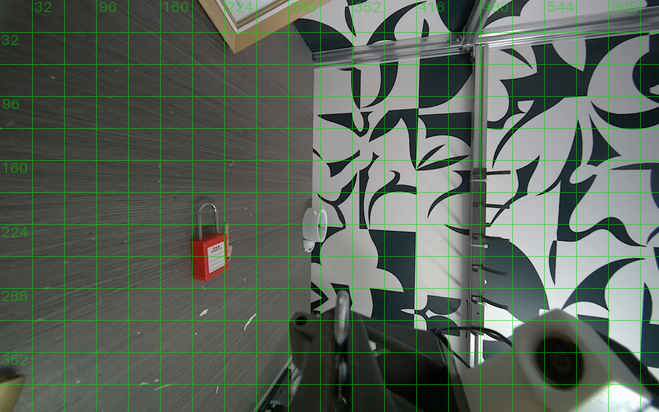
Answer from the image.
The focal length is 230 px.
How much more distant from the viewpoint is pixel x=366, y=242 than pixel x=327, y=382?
62.8 cm
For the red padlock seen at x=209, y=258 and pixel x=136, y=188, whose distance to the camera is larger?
the red padlock seen at x=209, y=258
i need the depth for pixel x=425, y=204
64.6 cm
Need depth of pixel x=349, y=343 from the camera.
7.5 cm
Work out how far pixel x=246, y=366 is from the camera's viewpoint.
38.3 cm
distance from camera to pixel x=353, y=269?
70.2 cm
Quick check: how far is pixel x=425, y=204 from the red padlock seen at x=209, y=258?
54.6 cm
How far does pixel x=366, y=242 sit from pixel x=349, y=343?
62.6 cm
